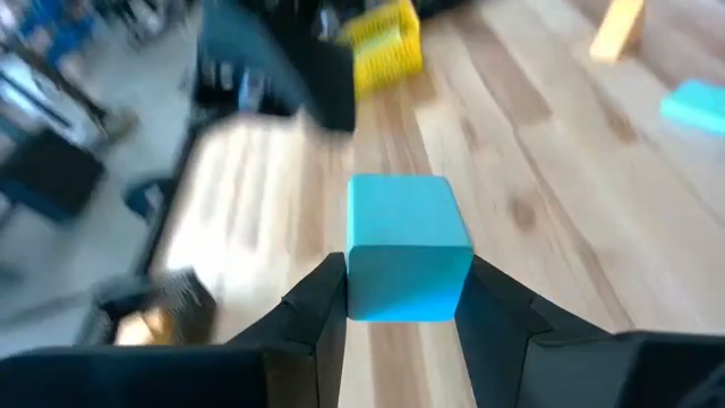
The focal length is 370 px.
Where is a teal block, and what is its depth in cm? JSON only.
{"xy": [693, 107], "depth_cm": 28.9}
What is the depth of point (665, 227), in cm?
26.0
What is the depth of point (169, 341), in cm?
36.9
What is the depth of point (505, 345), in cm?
6.8
